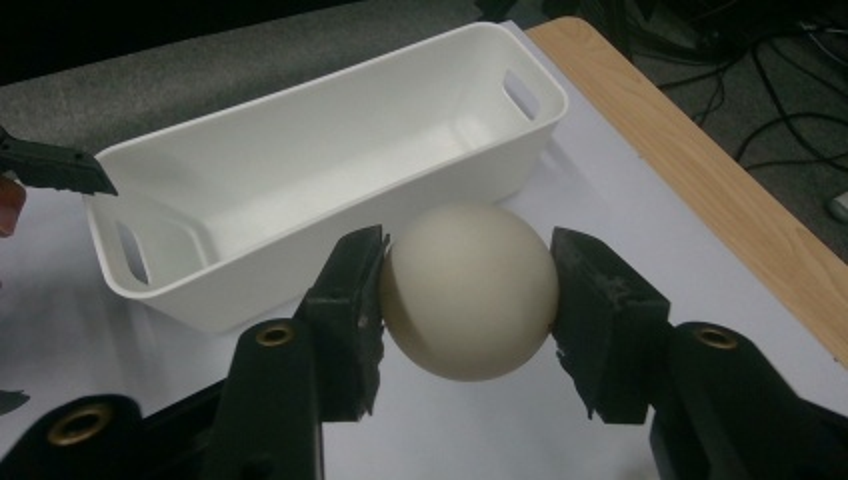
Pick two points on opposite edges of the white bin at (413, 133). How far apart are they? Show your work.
True size ≈ 27.5 cm
Edge pixels: (101, 260), (567, 102)
Size in pixels = √((567 − 101)² + (260 − 102)²) = 492 px
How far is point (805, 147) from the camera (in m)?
1.26
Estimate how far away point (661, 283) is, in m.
0.33
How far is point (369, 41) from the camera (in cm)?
141.9
